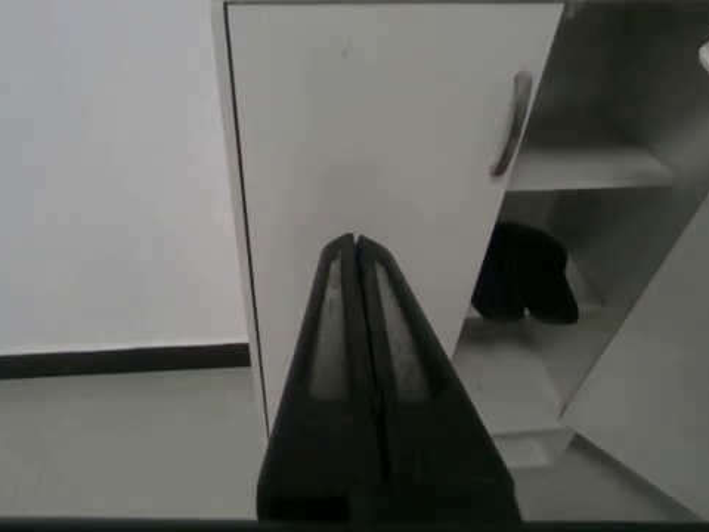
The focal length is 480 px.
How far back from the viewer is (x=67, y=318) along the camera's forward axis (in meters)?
0.89

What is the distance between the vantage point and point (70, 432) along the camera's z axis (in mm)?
906

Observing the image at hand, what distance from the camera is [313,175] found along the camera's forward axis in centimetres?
42.9

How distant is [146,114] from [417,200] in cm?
42.9

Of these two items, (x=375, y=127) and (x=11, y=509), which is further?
(x=11, y=509)

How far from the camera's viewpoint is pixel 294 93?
1.240 feet

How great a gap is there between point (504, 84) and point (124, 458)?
892mm

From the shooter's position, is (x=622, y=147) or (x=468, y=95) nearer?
(x=468, y=95)

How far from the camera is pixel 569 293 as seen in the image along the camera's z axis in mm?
753

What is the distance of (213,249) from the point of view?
834mm

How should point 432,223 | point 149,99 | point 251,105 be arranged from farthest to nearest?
1. point 149,99
2. point 432,223
3. point 251,105

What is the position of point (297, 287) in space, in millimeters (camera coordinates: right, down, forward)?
(-62, 23, 515)

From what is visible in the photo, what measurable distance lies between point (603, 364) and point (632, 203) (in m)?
0.23

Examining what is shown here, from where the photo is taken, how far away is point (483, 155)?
45.3 cm

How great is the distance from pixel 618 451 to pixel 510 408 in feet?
0.55

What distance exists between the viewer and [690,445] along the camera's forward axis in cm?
71.7

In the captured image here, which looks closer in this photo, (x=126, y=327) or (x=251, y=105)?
(x=251, y=105)

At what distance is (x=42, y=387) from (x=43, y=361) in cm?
6.2

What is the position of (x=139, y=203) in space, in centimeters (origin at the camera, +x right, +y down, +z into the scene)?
(-34.6, -10.1, 75.4)

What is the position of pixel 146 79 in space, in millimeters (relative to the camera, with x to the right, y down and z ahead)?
(-280, -252, 634)

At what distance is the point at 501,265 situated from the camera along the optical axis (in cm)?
77.6

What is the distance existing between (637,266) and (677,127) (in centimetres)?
18.0

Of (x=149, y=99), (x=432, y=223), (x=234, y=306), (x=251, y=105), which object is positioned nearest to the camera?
(x=251, y=105)
